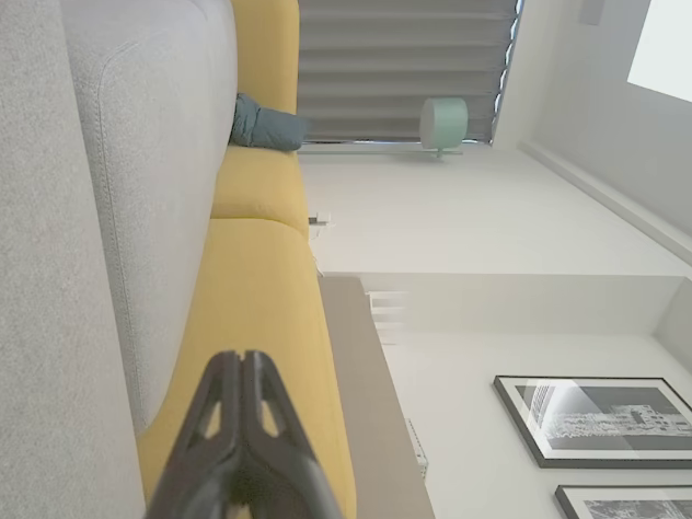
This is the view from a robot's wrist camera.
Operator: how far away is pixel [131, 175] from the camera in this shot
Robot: 0.605 metres.
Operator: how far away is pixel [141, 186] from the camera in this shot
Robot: 0.628 metres.
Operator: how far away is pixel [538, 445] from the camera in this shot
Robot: 1.742 metres.
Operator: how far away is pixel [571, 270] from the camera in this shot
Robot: 2.335 metres.
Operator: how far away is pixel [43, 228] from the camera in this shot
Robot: 0.277 metres.
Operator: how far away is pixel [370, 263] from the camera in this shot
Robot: 2.238 metres.
